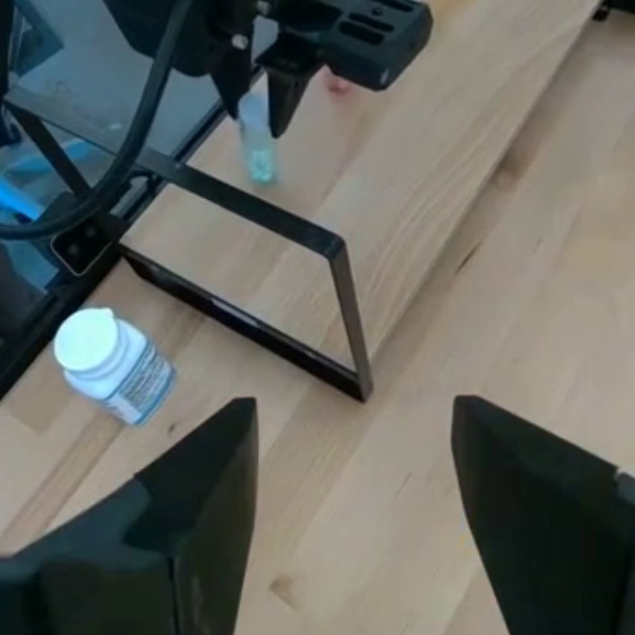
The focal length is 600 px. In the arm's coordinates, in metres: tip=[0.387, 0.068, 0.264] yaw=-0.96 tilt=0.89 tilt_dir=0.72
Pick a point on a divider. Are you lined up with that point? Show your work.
Divider: pixel (354, 323)
Going straight down, the gripper lands at: (395, 586)
Offset right in the picture ≈ -0.010 m
Offset up in the picture ≈ 0.106 m
Picture right, in the arm's axes = (cos(yaw), sin(yaw)) = (cos(-0.96), sin(-0.96)) = (0.574, -0.819)
Picture up, in the arm's axes = (-sin(yaw), cos(yaw)) = (0.819, 0.574)
Move = offset right * picture right + offset up * picture up = -0.010 * (0.574, -0.819) + 0.106 * (0.819, 0.574) = (0.081, 0.069) m
Goal = tip + move = (0.387, 0.068) + (0.081, 0.069) = (0.468, 0.137) m
Distance to move = sqrt(0.081^2 + 0.069^2) = 0.106 m
Lined up (within 0.02 m)? 0.106 >= 0.02, so no
